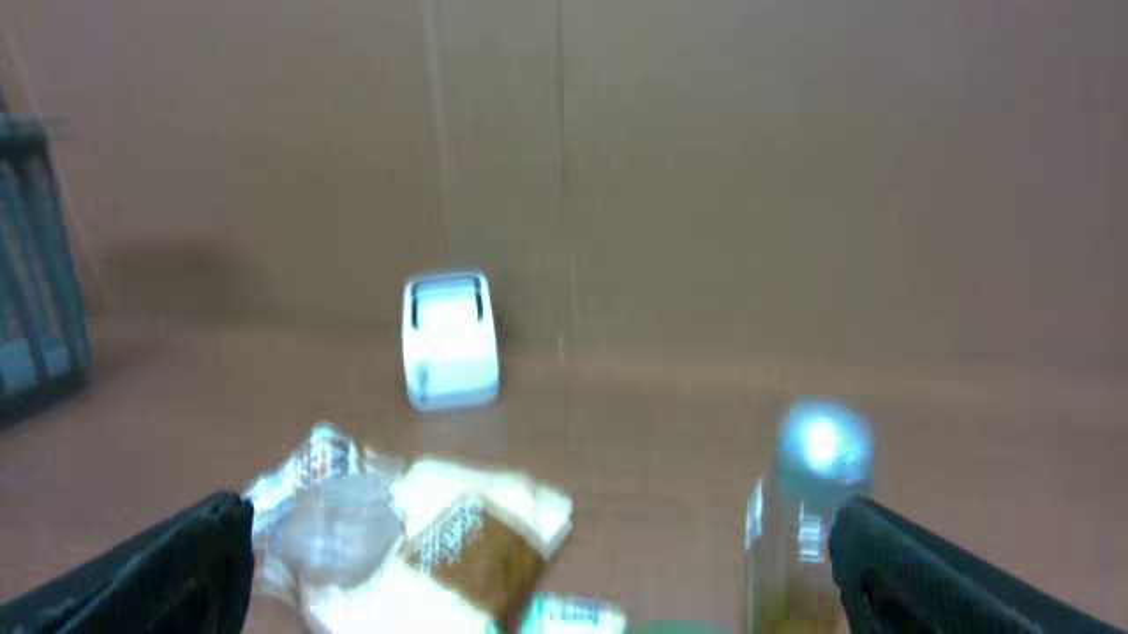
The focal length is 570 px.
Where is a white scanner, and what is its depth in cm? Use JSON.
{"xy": [452, 372], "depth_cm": 54.8}
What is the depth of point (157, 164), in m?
0.761
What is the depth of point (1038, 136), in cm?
47.1
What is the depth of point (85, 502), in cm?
43.5
